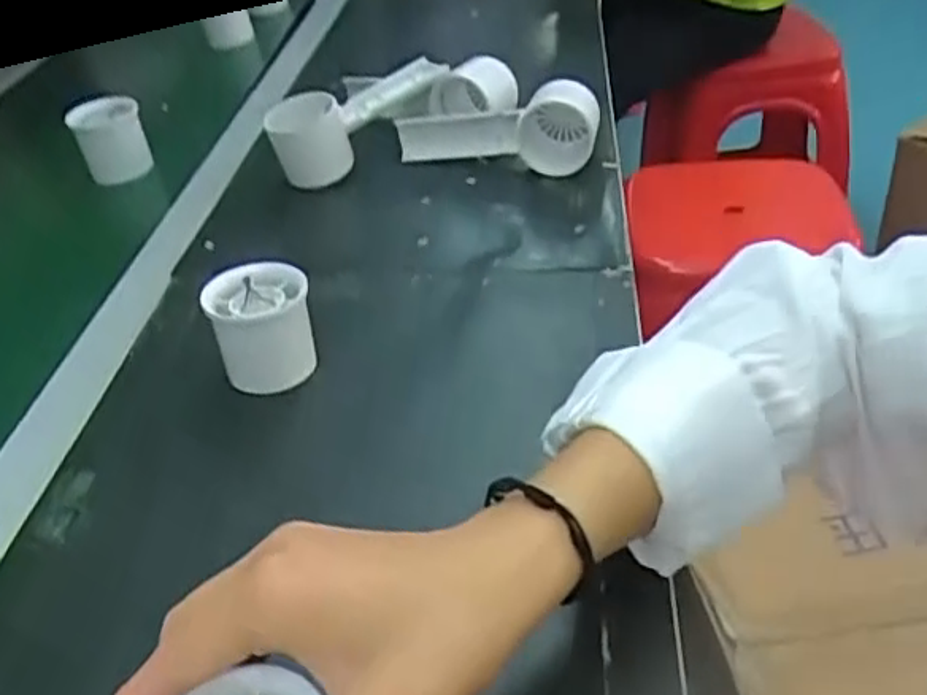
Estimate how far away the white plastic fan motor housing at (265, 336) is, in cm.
50.3
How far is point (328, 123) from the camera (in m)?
0.681
